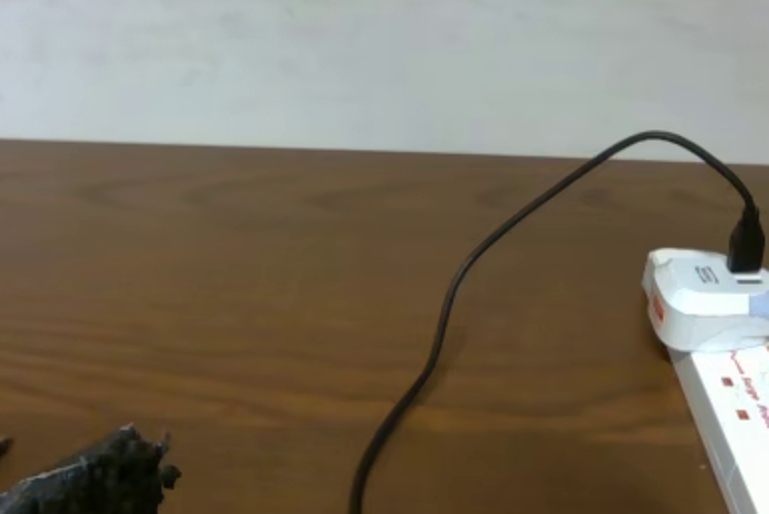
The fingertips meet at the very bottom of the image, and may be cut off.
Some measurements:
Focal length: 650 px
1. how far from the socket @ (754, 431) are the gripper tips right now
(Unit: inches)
9.4
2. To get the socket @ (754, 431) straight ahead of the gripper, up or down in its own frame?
down
